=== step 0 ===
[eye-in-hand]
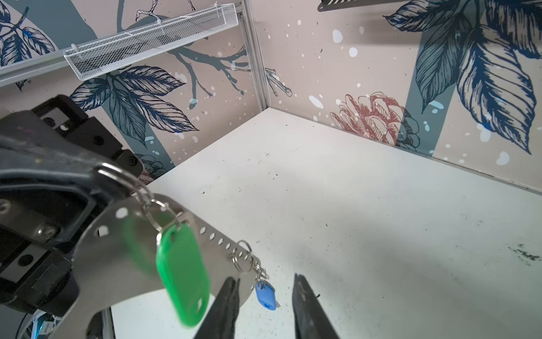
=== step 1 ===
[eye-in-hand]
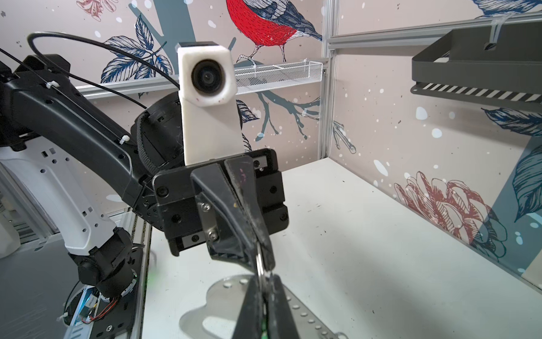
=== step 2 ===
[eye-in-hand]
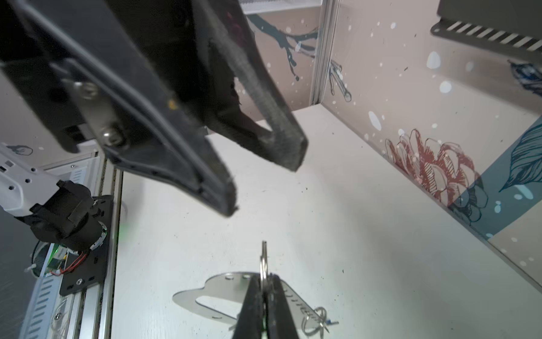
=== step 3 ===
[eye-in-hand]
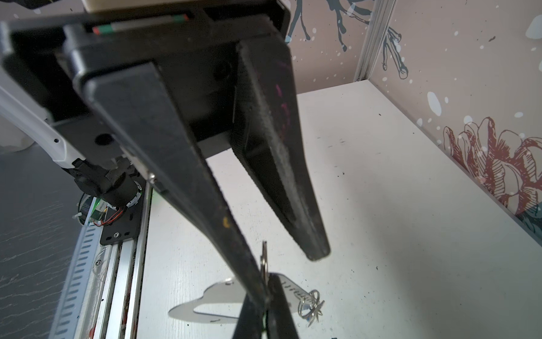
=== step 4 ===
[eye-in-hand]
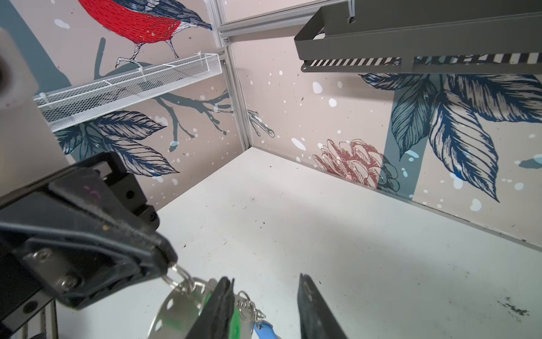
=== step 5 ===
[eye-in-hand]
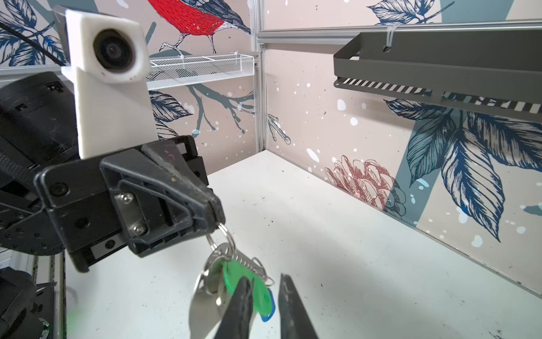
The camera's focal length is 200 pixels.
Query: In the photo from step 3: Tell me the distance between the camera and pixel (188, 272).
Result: The image puts pixel (188, 272) at a depth of 36.9 cm.
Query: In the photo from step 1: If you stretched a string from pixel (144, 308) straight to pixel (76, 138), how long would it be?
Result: The vector from pixel (144, 308) to pixel (76, 138) has a length of 36.5 cm.
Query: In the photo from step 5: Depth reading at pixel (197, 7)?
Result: The distance from the camera to pixel (197, 7) is 60.2 cm.
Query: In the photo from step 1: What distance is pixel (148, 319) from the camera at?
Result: Pixel (148, 319) lies at roughly 39.9 cm from the camera.
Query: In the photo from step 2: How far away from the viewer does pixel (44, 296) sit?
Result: The camera sees pixel (44, 296) at a depth of 36.7 cm.
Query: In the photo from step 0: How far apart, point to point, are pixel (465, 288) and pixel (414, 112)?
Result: The 3D distance between pixel (465, 288) and pixel (414, 112) comes to 36.9 cm.
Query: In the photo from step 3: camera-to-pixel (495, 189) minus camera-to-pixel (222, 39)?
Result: With pixel (222, 39) set to zero depth, pixel (495, 189) sits at 38.7 cm.
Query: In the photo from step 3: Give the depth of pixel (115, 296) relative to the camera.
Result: Along the camera's viewing axis, pixel (115, 296) is 34.8 cm out.
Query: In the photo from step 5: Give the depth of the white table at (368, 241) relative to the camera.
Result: The image puts the white table at (368, 241) at a depth of 51.6 cm.
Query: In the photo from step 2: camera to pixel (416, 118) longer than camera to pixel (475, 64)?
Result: Yes.
